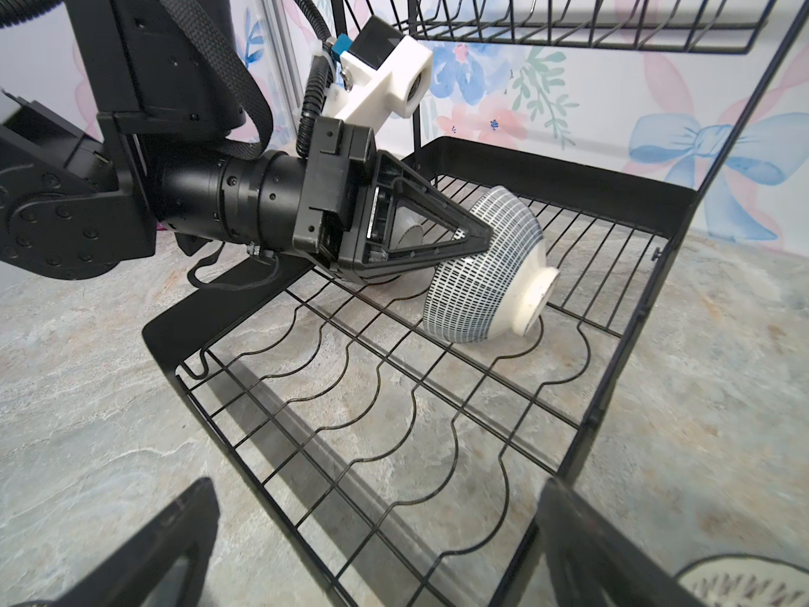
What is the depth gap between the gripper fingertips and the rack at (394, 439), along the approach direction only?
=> That'd be 4.9 in.
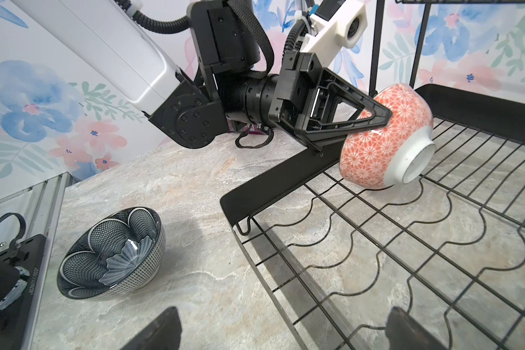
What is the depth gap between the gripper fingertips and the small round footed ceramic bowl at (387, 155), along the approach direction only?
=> That'd be 5.9 in.
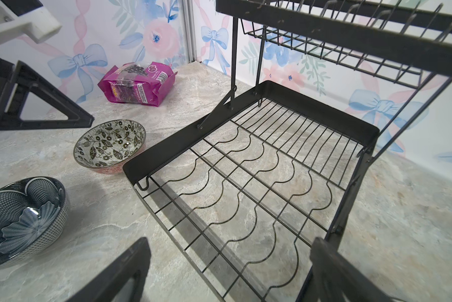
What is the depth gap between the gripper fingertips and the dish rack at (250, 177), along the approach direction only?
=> That'd be 8.5 in.
